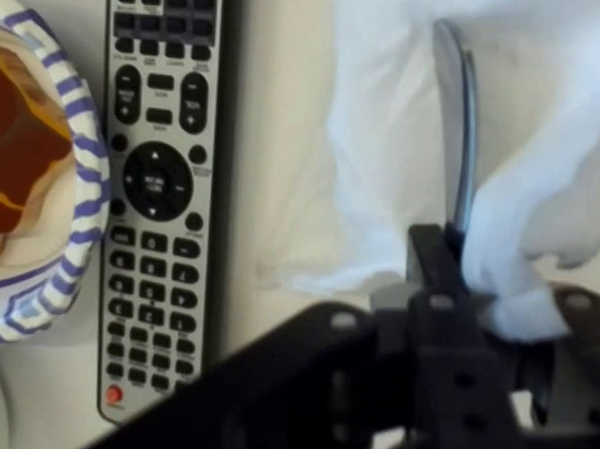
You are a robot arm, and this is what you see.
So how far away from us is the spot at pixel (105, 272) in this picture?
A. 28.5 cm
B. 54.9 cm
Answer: A. 28.5 cm
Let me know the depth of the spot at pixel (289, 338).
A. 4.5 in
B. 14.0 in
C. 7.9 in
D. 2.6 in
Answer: A. 4.5 in
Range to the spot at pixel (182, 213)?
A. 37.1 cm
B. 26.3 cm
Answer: B. 26.3 cm
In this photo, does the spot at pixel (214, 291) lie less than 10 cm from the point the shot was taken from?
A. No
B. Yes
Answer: A. No
